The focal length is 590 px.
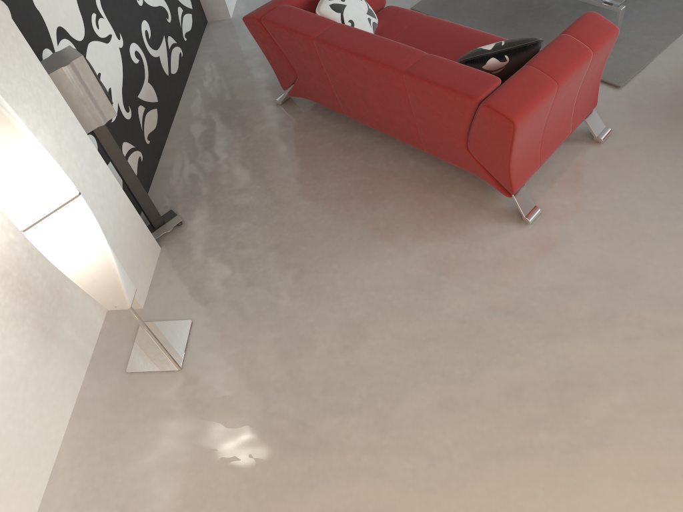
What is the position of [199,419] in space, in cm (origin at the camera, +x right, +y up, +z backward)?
(-63, -72, -262)

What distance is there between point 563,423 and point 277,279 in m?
1.49

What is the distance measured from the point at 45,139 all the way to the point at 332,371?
1545 millimetres

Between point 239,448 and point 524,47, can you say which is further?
point 524,47

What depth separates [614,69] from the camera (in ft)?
11.7

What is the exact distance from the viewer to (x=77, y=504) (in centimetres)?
247

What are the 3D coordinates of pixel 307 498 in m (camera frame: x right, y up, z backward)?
(-0.14, -0.95, -2.33)

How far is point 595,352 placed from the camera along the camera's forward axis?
250 cm

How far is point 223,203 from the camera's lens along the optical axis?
3.46m

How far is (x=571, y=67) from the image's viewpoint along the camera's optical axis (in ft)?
8.67

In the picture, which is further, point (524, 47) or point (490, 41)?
point (490, 41)

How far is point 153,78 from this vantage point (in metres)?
3.80

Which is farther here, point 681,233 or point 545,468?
point 681,233

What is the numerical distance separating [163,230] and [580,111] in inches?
92.5

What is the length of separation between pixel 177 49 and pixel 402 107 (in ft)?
6.76

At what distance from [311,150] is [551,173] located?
4.59 feet

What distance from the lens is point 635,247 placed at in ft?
9.13

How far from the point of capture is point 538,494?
2.19 meters

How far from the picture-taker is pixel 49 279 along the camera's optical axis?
2661mm

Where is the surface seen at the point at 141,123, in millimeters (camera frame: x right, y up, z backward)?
(-1218, 807, -3606)

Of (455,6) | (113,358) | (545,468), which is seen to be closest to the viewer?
(545,468)

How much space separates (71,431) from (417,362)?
1.60 metres

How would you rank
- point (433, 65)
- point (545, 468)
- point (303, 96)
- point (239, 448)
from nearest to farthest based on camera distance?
point (545, 468), point (239, 448), point (433, 65), point (303, 96)
